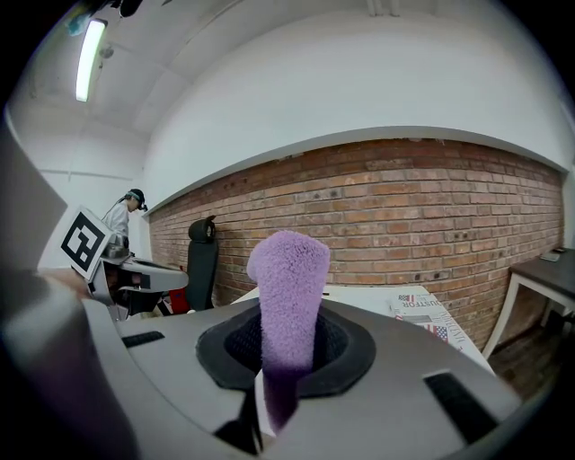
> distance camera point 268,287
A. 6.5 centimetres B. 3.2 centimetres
A
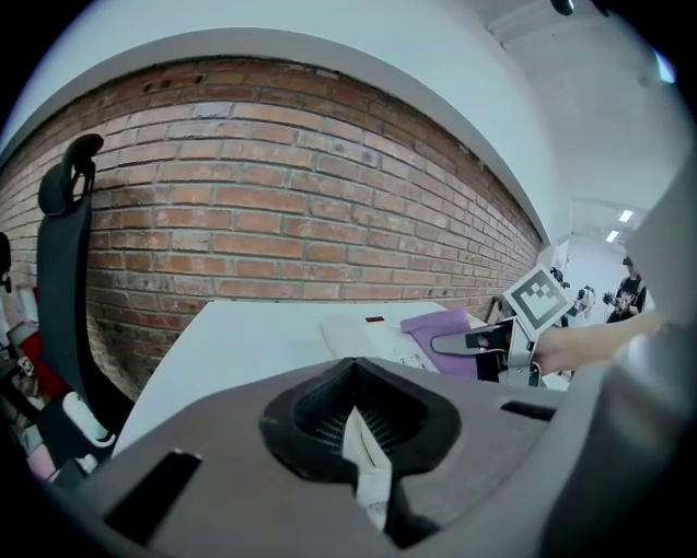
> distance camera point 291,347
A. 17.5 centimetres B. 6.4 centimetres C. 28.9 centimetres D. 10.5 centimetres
C
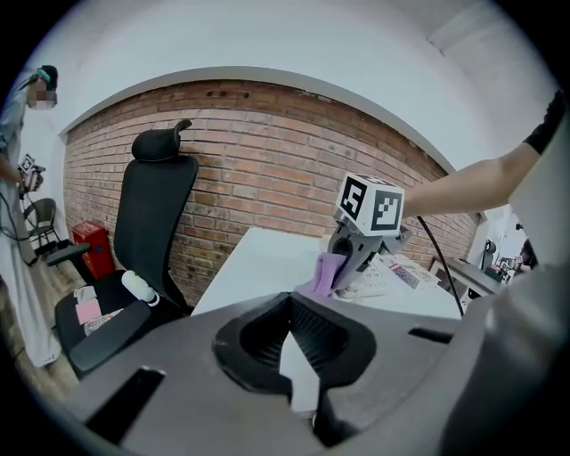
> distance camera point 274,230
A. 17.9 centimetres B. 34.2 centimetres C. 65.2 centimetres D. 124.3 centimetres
C
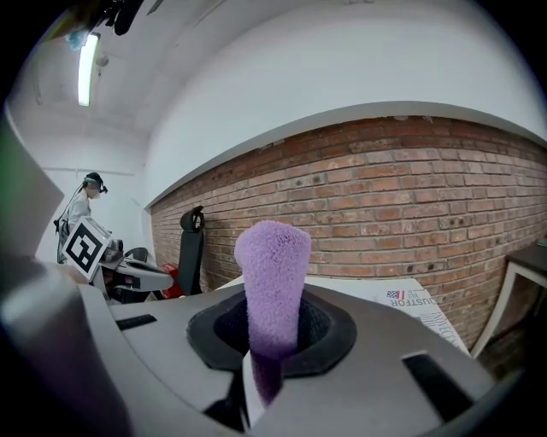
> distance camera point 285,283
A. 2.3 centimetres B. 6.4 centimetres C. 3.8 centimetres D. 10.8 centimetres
B
